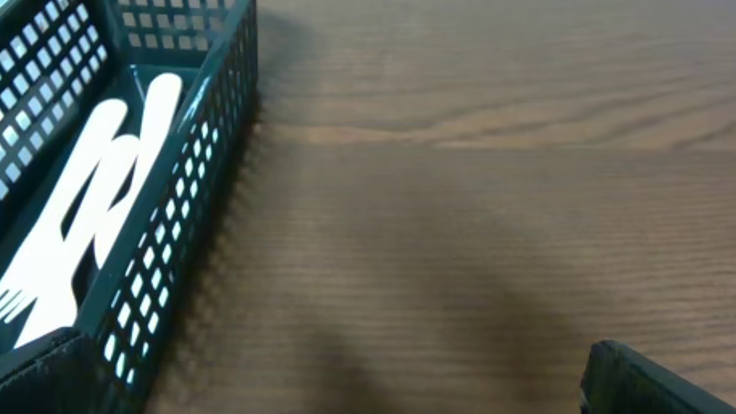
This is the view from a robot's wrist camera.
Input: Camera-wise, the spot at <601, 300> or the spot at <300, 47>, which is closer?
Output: The spot at <601, 300>.
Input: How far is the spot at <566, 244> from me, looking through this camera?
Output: Roughly 275 millimetres.
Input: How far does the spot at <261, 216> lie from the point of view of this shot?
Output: Roughly 278 millimetres.
